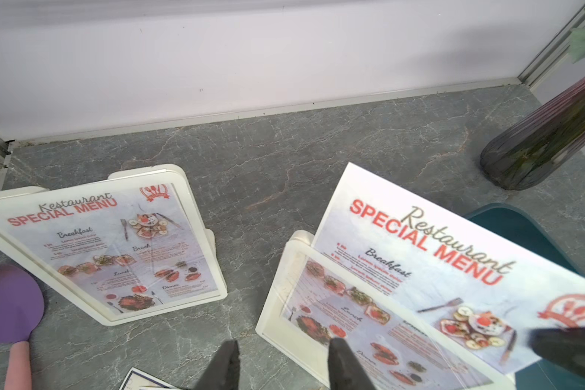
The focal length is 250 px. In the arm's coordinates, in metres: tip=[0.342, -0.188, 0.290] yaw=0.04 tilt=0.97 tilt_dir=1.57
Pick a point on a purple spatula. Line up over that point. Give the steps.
Purple spatula: pixel (13, 301)
Spot straight below the gripper: (266, 357)
Gap right in the image ≈ -0.350 m
Gap up in the image ≈ 0.063 m
Image right, in the arm's axes = (cos(yaw), sin(yaw)) = (cos(0.04), sin(0.04)) = (0.999, 0.040)
Image up, in the arm's axes = (-sin(yaw), cos(yaw)) = (-0.040, 0.999)
Move = gap right · image right + gap up · image up = -0.350 · (0.999, 0.040) + 0.063 · (-0.040, 0.999) = (-0.352, 0.049) m
Goal = tip + move = (0.342, -0.188) + (-0.352, 0.049) = (-0.010, -0.139) m
Distance to move = √((-0.352)² + 0.049²) = 0.355 m
Lined up already (within 0.02 m)? 0.355 ≥ 0.02, so no
